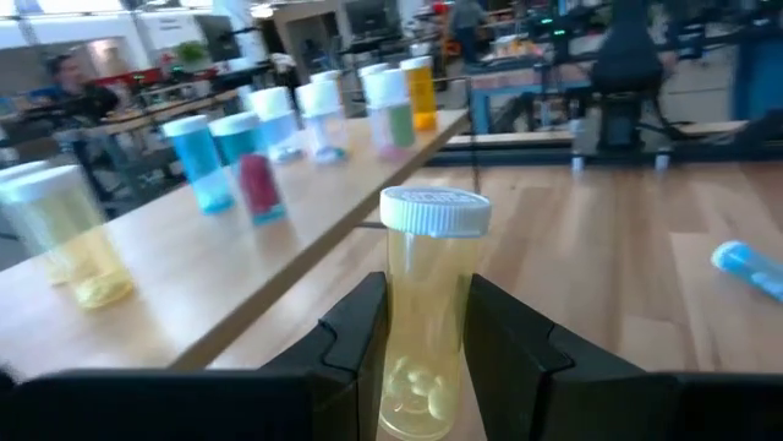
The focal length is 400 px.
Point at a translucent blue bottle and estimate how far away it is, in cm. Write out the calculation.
Pixel: (186, 130)
Endpoints: (183, 119), (214, 212)
Size in the image = sqrt((214 - 183)**2 + (212 - 119)**2) = 98 px
True size ~ 6.3 cm
Distance from the camera = focal length * true size / size in the image = 400 * 6.3 / 98 = 25.7 cm
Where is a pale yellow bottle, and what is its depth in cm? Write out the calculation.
Pixel: (50, 208)
Endpoints: (34, 173), (97, 307)
Size in the image = sqrt((97 - 34)**2 + (307 - 173)**2) = 148 px
True size ~ 6.4 cm
Distance from the camera = focal length * true size / size in the image = 400 * 6.4 / 148 = 17.3 cm
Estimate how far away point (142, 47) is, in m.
3.639
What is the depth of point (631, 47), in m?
0.523
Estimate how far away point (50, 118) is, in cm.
293.3
